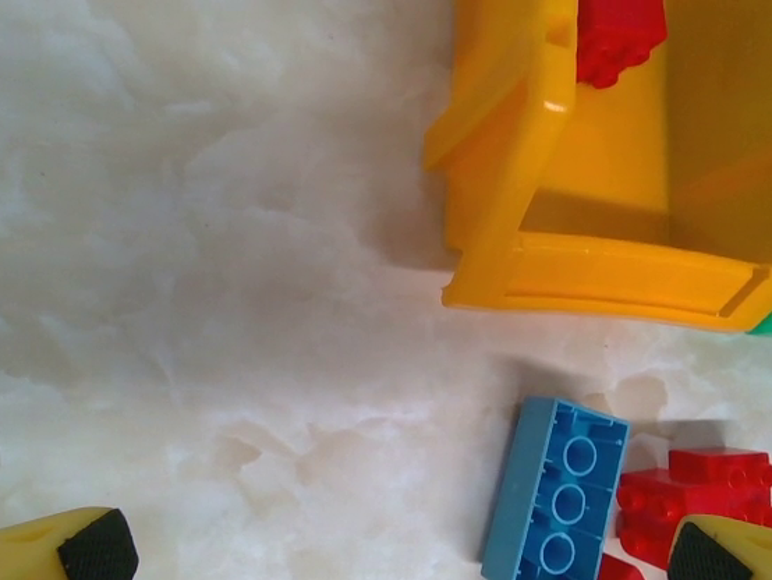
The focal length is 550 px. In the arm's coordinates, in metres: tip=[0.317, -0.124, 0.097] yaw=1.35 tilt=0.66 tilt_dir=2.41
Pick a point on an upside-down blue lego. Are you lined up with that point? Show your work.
Upside-down blue lego: pixel (558, 502)
Spot straight below the gripper: (303, 474)
Offset right in the image ≈ 0.083 m
Offset up in the image ≈ -0.011 m
Image right, in the arm's axes = (cos(yaw), sin(yaw)) = (cos(1.35), sin(1.35)) = (0.219, 0.976)
Image up, in the arm's axes = (-sin(yaw), cos(yaw)) = (-0.976, 0.219)
Move = offset right · image right + offset up · image up = 0.083 · (0.219, 0.976) + (-0.011) · (-0.976, 0.219) = (0.029, 0.079) m
Target = tip + move = (0.317, -0.124) + (0.029, 0.079) = (0.346, -0.045) m
Distance to move = √(0.029² + 0.079²) = 0.084 m
Lined up (within 0.02 m)? 0.084 ≥ 0.02, so no
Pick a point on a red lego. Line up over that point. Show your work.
Red lego: pixel (615, 34)
Spot straight below the gripper: (303, 474)
Offset right in the image ≈ 0.095 m
Offset up in the image ≈ 0.147 m
Image right, in the arm's axes = (cos(yaw), sin(yaw)) = (cos(1.35), sin(1.35)) = (0.219, 0.976)
Image up, in the arm's axes = (-sin(yaw), cos(yaw)) = (-0.976, 0.219)
Move = offset right · image right + offset up · image up = 0.095 · (0.219, 0.976) + 0.147 · (-0.976, 0.219) = (-0.123, 0.125) m
Target = tip + move = (0.317, -0.124) + (-0.123, 0.125) = (0.194, 0.001) m
Distance to move = √((-0.123)² + 0.125²) = 0.175 m
Lined up already (within 0.02 m)? 0.175 ≥ 0.02, so no
